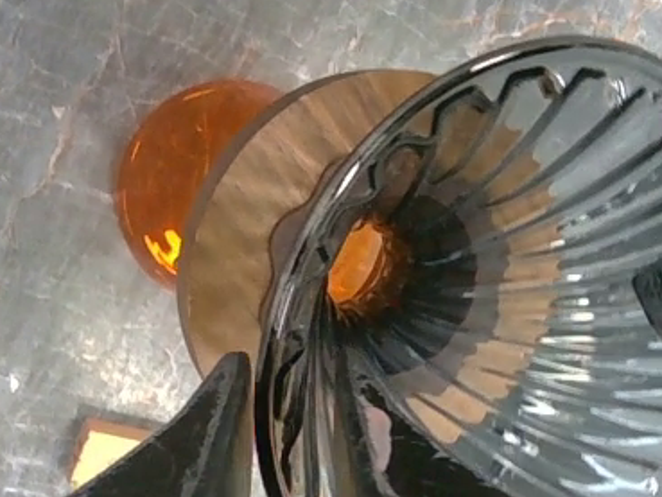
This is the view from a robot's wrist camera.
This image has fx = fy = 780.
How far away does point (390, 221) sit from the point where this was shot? 0.197 m
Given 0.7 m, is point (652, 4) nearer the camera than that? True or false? true
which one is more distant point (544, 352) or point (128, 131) point (128, 131)
